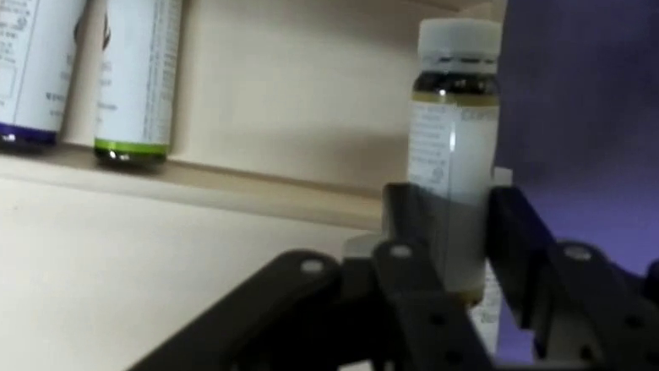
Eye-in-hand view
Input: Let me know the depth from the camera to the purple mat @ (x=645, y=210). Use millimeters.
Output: 283 mm
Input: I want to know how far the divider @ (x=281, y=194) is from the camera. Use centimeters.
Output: 23.7 cm
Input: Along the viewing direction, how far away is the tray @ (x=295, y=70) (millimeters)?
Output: 236 mm
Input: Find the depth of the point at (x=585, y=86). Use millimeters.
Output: 268 mm
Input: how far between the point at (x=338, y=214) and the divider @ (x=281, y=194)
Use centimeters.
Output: 2.3 cm
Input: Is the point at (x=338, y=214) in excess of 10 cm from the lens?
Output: yes
